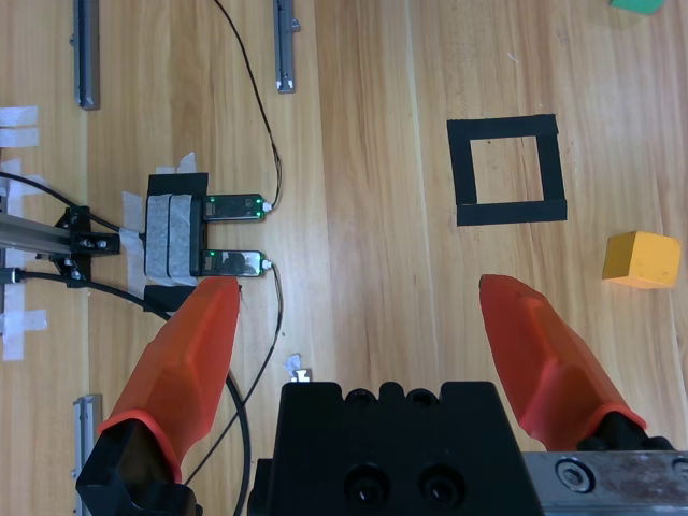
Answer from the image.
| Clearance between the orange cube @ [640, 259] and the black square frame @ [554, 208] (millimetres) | 40 |
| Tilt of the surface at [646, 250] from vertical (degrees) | 88 |
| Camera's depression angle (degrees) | 84 |
